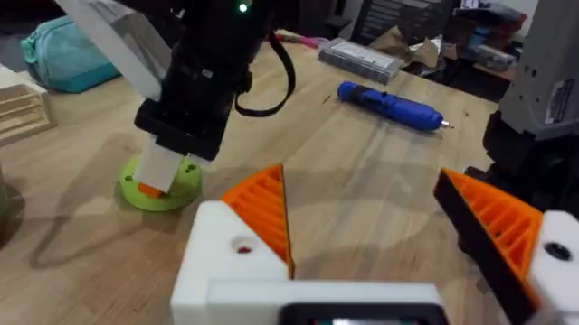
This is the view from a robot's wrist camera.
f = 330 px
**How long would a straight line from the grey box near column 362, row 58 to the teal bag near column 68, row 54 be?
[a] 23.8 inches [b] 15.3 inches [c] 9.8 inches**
[a]

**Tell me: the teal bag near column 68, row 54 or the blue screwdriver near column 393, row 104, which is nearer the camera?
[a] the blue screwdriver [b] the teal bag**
[b]

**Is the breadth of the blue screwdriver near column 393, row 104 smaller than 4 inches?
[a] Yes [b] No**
[a]

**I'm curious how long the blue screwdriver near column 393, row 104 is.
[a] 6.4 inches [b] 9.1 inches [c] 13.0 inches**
[b]

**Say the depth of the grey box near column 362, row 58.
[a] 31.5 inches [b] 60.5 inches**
[a]

